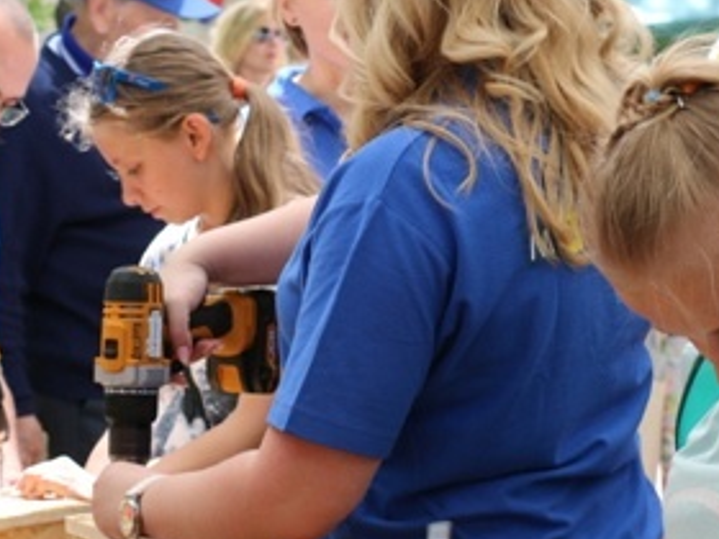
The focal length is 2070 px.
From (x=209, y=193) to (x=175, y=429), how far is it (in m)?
0.55

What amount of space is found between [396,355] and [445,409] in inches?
6.1

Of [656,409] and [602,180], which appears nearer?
[602,180]

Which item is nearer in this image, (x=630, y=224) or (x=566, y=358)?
(x=630, y=224)

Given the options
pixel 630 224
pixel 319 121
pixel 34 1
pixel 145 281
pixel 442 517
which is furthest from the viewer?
pixel 34 1

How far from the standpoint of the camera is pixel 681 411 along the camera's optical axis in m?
3.60

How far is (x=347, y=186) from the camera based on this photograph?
8.71ft

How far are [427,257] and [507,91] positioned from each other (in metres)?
0.26

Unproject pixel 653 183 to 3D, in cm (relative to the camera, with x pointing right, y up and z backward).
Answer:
(32, 9, -231)

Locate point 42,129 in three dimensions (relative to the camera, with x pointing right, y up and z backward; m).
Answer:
(-0.94, 0.42, -6.10)

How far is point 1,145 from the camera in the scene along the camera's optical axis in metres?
6.08

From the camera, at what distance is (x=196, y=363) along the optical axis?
352 centimetres

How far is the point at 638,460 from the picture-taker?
9.78ft

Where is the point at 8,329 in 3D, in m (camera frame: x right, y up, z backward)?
(-1.01, -0.17, -5.91)

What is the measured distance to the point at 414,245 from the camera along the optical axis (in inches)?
103

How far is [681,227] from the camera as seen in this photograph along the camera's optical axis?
2280 millimetres

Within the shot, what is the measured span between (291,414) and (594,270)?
1.54 feet

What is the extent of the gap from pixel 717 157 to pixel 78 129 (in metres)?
3.62

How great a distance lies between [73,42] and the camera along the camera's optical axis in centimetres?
665

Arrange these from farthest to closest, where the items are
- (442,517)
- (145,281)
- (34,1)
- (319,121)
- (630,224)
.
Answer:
1. (34,1)
2. (319,121)
3. (145,281)
4. (442,517)
5. (630,224)

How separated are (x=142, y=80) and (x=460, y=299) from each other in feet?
6.12

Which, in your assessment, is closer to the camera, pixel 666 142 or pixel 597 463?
pixel 666 142

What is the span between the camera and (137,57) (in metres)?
4.47
